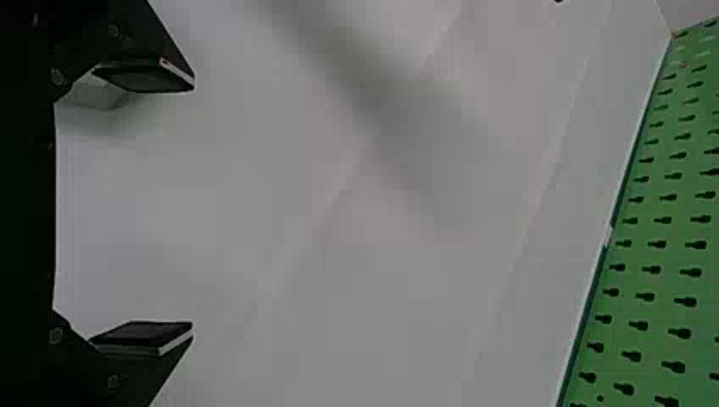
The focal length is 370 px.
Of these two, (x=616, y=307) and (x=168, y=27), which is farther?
(x=616, y=307)

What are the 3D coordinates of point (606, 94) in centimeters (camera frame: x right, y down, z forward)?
(47.6, -22.0, 70.5)

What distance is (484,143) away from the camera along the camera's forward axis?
51.6 cm

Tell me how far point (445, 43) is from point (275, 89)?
25.8cm

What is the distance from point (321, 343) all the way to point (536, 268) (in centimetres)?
36.3

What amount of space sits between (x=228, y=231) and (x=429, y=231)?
23.9cm

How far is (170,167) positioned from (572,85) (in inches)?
25.86

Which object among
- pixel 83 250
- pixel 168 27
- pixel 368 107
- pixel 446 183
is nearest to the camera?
pixel 83 250

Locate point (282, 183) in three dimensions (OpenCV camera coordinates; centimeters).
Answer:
(-7.8, -2.3, 36.1)

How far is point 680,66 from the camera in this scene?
80.1 centimetres

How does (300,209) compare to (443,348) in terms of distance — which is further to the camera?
(443,348)

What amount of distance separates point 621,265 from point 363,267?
0.51 m

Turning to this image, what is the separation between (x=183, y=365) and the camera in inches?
11.96

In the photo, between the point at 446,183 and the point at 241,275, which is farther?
the point at 446,183

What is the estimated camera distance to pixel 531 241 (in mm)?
555

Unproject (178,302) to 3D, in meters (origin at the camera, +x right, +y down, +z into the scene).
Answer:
(-0.153, 0.080, 0.305)

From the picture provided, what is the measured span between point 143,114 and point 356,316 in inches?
10.93

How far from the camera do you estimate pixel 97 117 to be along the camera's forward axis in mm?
285

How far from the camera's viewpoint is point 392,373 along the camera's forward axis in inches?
16.17

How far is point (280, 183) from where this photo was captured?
1.182 ft

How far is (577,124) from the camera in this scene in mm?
644

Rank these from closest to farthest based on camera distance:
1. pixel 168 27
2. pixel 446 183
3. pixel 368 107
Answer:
pixel 168 27 < pixel 368 107 < pixel 446 183

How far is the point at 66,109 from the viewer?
276mm
